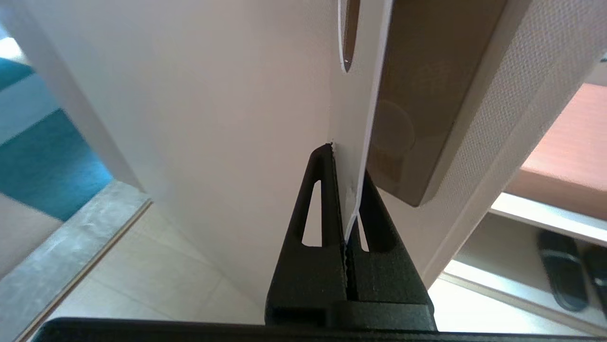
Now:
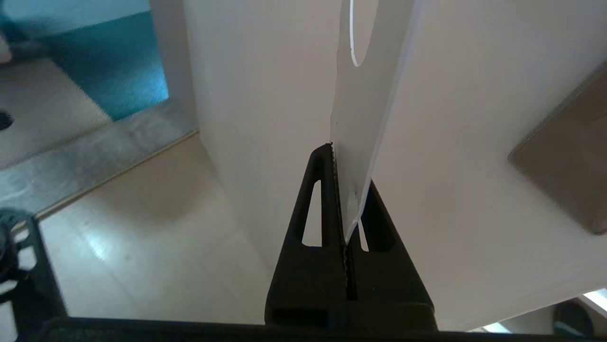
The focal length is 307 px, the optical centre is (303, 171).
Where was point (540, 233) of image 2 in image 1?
[398, 211]
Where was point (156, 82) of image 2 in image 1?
[96, 168]
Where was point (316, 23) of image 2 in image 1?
[172, 81]
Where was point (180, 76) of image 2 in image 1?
[112, 155]
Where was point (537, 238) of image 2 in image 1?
[399, 215]
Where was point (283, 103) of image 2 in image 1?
[190, 157]
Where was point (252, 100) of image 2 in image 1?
[169, 161]
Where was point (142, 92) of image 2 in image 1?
[85, 183]
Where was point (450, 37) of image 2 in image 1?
[257, 67]
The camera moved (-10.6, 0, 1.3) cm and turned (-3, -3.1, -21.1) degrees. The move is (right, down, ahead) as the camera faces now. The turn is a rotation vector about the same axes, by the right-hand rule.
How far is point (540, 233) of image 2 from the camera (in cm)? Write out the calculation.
In image 1: (398, 211)
Lens distortion: small
With the camera's turn undone = (398, 211) rotated by (3, 3.1, 21.1) degrees = (397, 230)
Disparity in x = 397 - 540 = -143 px
Pixels from centre = 397 - 303 = 94 px
Depth = (focal length * move right - pixels from centre * move ahead) / disparity = (307 * (-10.6) - 94 * 1.3) / (-143) = (-3254.2 - 122.2) / (-143) = -3376.4 / (-143) = 23.6 cm
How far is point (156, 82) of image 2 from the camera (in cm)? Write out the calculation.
In image 1: (96, 168)
Lens distortion: small
With the camera's turn undone = (96, 168) rotated by (3, 3.1, 21.1) degrees = (135, 83)
Disparity in x = 135 - 156 = -21 px
Pixels from centre = 135 - 303 = -168 px
Depth = (focal length * move right - pixels from centre * move ahead) / disparity = (307 * (-10.6) - (-168) * 1.3) / (-21) = (-3254.2 - (-218.4)) / (-21) = -3035.8 / (-21) = 144.6 cm
